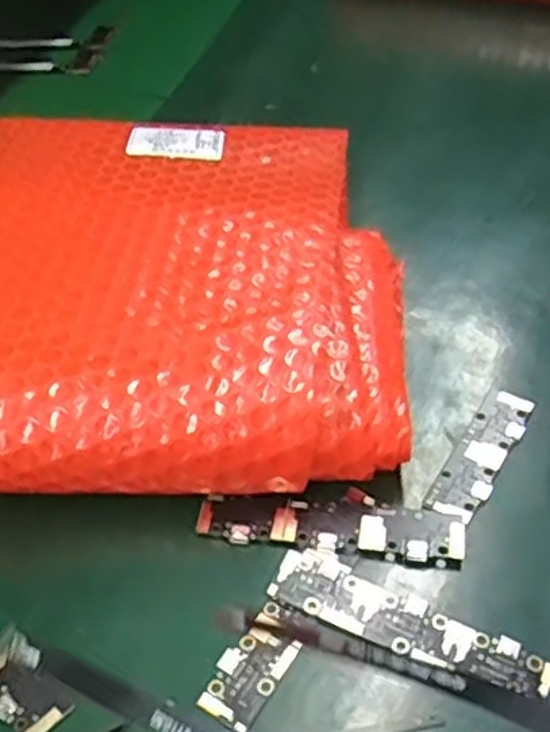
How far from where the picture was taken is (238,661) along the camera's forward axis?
309 mm

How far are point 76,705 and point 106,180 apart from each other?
0.814 ft

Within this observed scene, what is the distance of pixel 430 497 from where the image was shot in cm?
35.1

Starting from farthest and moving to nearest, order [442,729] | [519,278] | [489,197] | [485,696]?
[489,197] > [519,278] > [442,729] > [485,696]

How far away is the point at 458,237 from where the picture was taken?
1.575 ft

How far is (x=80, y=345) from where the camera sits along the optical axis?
34.3 cm

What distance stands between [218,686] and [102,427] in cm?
10.6

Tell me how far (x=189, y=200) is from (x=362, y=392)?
0.459 ft

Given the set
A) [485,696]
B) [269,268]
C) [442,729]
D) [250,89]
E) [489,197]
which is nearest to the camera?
[485,696]

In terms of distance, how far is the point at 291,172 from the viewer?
43.2 cm

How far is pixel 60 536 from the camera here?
1.116ft

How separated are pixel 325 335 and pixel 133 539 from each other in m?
0.117

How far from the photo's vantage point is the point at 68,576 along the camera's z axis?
1.088 feet

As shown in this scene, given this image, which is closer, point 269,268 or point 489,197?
point 269,268

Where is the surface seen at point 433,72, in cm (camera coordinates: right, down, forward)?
(11.5, -21.3, 59.8)

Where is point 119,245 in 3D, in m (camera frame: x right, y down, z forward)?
(-0.072, -0.056, 0.385)

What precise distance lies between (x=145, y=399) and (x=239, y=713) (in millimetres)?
122

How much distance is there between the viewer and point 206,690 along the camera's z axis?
0.987 ft

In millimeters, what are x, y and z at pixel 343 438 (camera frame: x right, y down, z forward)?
(28, 29, 333)

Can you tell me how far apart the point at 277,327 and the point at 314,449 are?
56 mm

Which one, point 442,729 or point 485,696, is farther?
point 442,729

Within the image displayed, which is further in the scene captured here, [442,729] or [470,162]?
[470,162]

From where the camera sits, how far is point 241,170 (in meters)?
0.433
